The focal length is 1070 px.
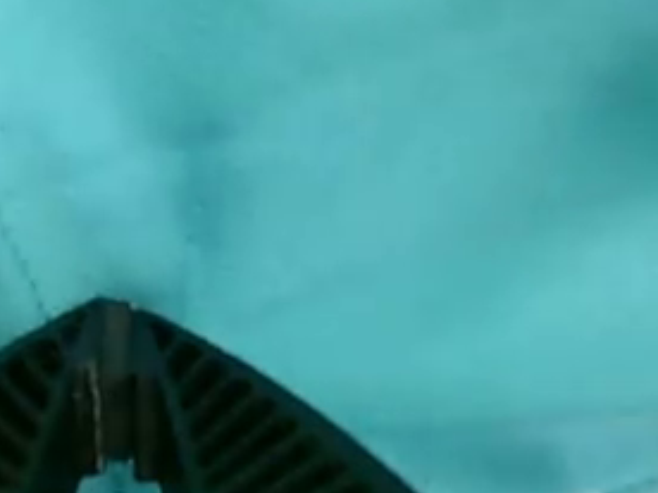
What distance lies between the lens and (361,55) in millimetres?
113

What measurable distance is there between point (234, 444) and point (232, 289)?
0.026 m

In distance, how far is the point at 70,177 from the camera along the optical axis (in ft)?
0.376

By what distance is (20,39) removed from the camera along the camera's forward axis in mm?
109

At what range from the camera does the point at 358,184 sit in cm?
11.8

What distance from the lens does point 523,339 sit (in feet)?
0.411

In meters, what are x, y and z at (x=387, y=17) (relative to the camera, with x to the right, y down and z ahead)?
(0.006, -0.024, 0.112)

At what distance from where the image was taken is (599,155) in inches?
4.75

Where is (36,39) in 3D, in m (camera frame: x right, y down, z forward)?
(-0.030, -0.022, 0.109)

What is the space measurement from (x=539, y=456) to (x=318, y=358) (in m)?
0.029

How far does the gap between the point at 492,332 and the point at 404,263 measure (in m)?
0.013

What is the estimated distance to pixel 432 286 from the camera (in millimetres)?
123

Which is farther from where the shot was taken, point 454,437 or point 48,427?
point 454,437

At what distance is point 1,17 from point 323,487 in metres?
0.057

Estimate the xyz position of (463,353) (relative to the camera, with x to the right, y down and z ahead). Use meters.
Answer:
(0.015, 0.012, 0.125)

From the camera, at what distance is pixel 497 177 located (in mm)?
119

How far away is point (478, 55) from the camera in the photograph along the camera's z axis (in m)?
0.115
